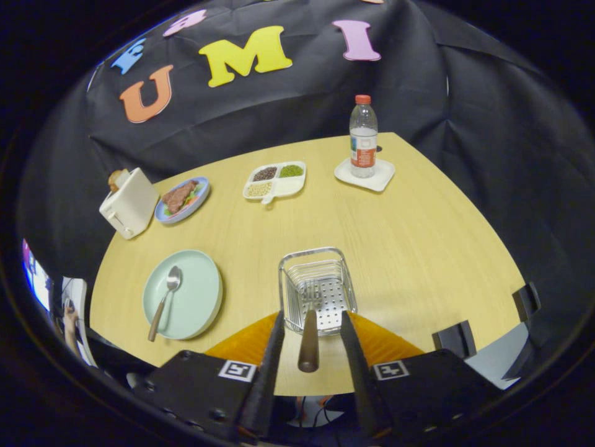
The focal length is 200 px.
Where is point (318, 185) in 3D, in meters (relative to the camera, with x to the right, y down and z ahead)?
(0.049, -0.105, 0.481)

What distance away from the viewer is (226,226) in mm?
445

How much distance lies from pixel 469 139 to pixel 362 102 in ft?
2.179

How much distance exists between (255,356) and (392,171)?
20.10 inches

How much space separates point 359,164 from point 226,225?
0.346m

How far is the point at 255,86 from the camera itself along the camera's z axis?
62.1cm

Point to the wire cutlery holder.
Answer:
(317,290)

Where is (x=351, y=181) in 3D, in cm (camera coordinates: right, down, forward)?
(12.5, -11.4, 45.2)

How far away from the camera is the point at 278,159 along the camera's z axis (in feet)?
2.083

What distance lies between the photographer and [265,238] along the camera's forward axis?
0.393 m

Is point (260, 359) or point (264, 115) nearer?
point (260, 359)

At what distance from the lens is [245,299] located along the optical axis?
0.298 meters

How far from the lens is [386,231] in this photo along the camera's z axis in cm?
34.1

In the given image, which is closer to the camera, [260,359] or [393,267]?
[260,359]

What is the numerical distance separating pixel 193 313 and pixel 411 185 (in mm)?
556

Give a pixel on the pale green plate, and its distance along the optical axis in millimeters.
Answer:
(201,304), 295 millimeters

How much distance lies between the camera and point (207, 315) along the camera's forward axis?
0.275 m

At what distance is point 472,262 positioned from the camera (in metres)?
0.243

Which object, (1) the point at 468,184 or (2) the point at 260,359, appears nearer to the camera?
(2) the point at 260,359
